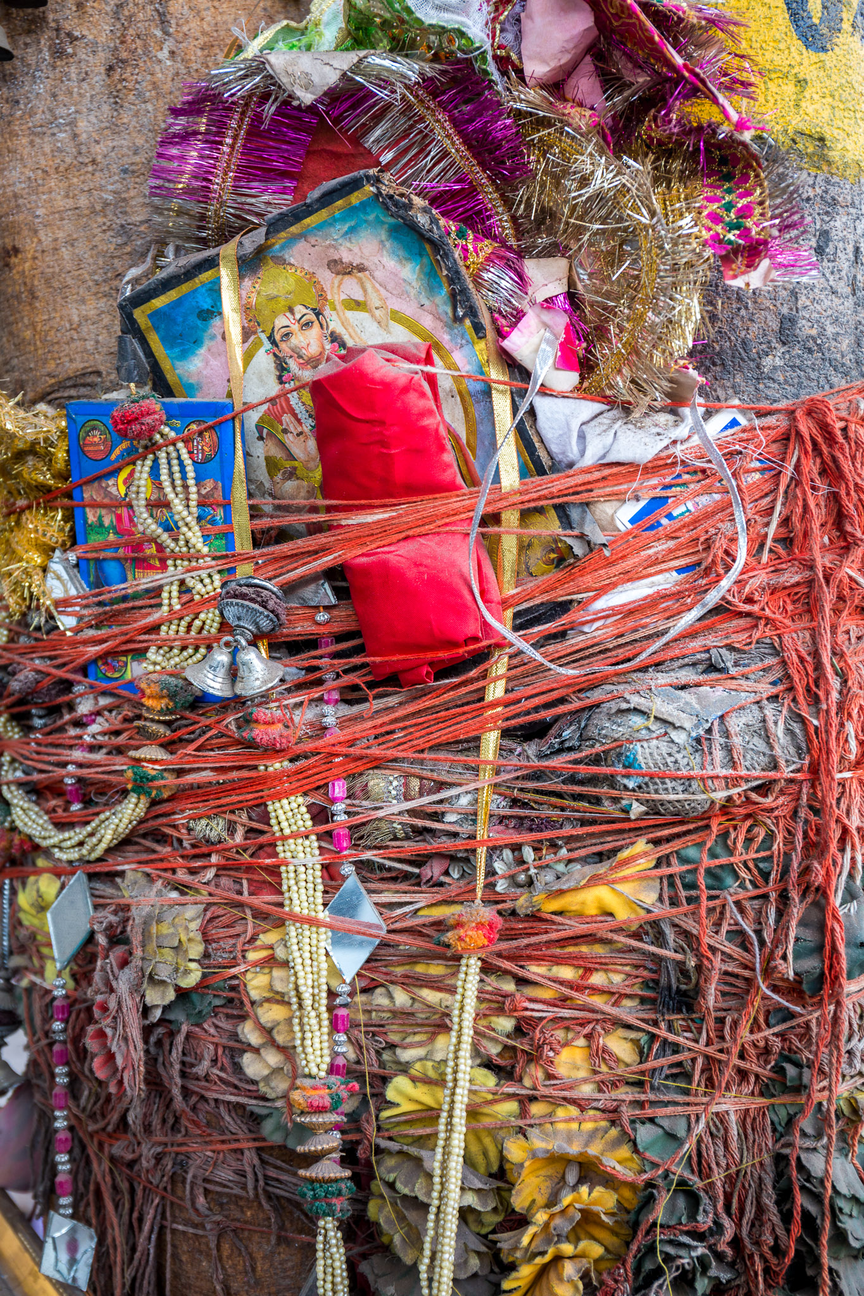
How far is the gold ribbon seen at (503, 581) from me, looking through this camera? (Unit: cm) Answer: 57.9 cm
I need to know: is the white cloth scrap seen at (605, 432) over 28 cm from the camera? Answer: Yes
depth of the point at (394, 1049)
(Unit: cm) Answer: 54.8 cm
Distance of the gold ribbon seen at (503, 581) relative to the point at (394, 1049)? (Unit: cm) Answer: 26.4 cm
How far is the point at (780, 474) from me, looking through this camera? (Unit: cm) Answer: 58.4 cm
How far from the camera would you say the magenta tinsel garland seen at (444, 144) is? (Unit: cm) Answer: 58.8 cm
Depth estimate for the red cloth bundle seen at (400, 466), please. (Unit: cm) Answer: 55.4 cm
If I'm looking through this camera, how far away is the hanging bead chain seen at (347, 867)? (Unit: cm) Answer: 55.4 cm
